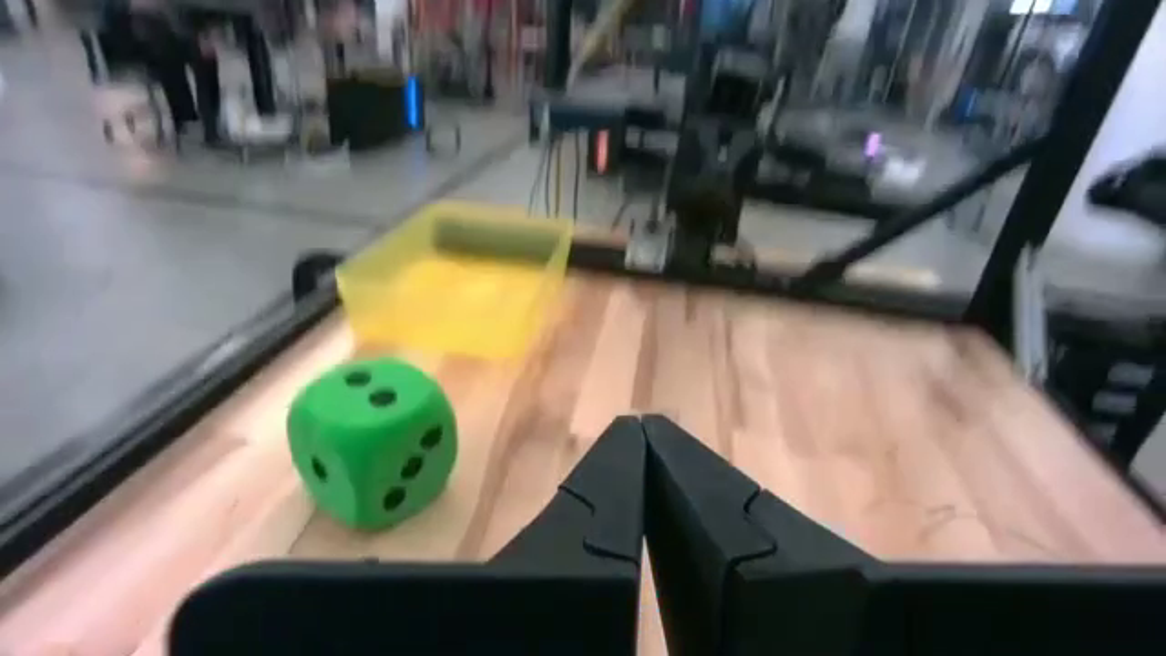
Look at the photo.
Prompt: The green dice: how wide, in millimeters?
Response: ~100 mm.

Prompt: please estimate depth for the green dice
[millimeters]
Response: ~342 mm.

